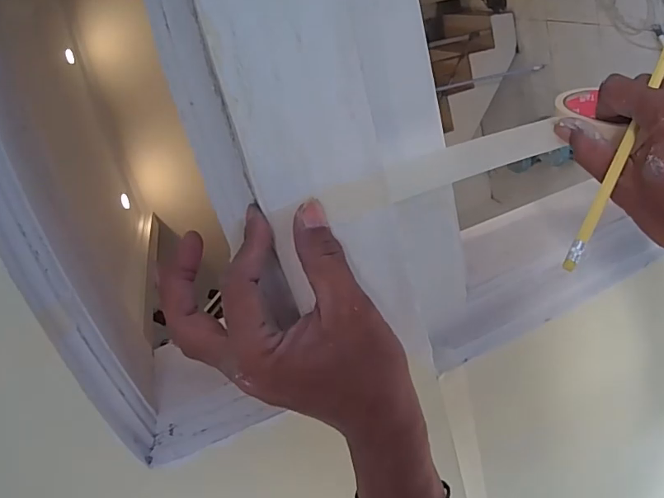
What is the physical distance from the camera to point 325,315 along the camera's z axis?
0.848 ft

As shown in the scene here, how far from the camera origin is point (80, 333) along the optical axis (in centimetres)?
28.1

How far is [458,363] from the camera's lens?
36.5 centimetres

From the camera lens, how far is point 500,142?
299mm

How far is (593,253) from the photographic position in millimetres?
387

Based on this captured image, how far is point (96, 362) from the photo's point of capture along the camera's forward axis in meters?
0.290

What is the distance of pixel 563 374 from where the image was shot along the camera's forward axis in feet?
1.357

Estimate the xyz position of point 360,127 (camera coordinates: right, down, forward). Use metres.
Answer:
(0.014, -0.067, 0.273)

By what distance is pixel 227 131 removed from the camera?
262 mm

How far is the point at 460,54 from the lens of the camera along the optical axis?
3.278m

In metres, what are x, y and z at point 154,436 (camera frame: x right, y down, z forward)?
(-0.130, 0.127, 0.326)

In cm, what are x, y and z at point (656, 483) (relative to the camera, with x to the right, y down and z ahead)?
(50.4, 37.0, 62.0)
